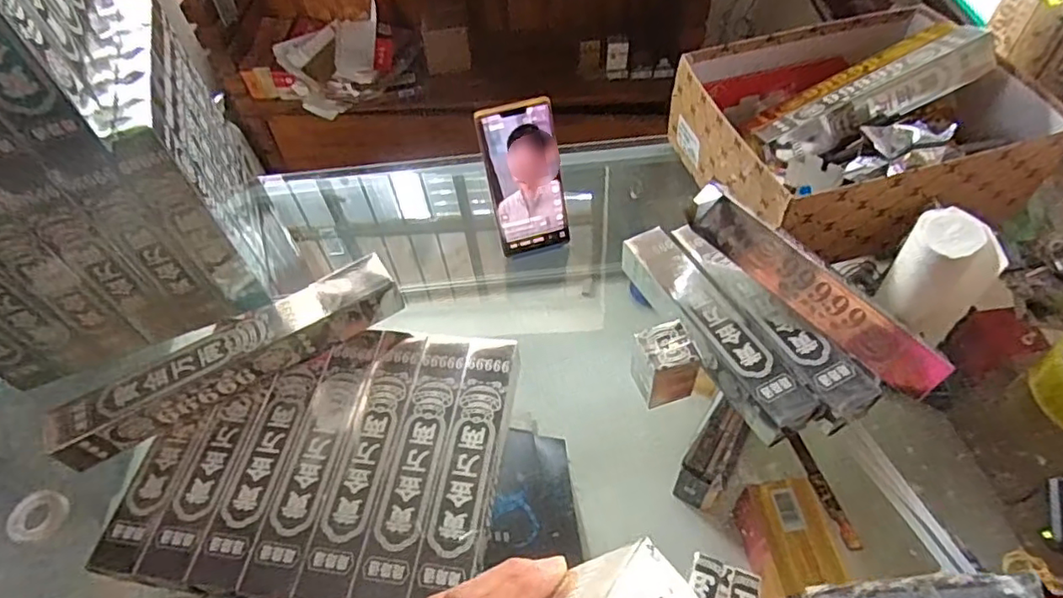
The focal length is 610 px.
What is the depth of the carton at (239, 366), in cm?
52.8
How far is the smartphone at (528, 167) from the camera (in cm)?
61.5
